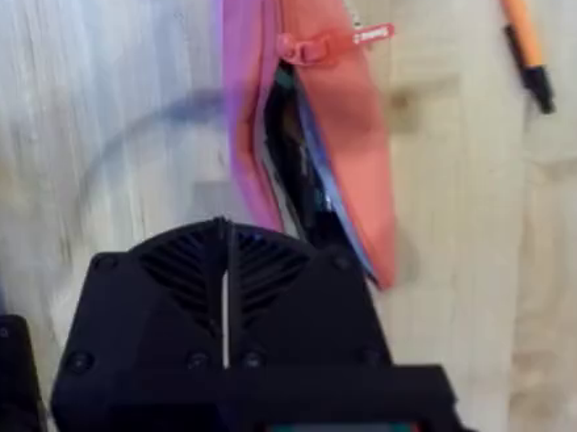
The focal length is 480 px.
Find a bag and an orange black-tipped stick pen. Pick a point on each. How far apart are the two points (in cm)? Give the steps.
Bag: at (327, 89), depth ≈ 25.2 cm
Orange black-tipped stick pen: at (521, 32), depth ≈ 30.9 cm
Gap in the image plane ≈ 14.5 cm
Depth gap = 30.9 - 25.2 = 5.7 cm
Distance = sqrt(gap in the image plane^2 + depth gap^2) = sqrt(14.5^2 + 5.7^2) = 15.6 cm
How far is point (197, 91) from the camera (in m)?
0.339
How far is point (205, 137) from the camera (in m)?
0.346
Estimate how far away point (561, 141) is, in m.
0.329
